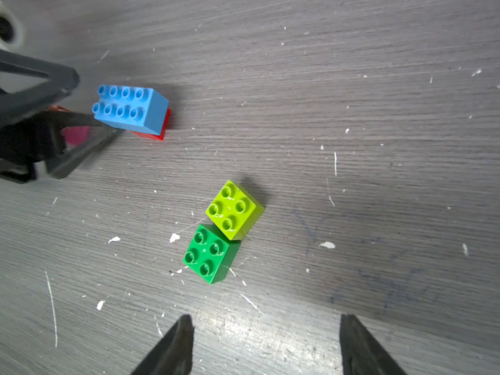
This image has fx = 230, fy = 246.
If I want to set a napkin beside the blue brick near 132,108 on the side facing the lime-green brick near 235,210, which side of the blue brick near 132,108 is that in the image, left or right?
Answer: right
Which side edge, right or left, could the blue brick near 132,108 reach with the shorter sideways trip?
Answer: left
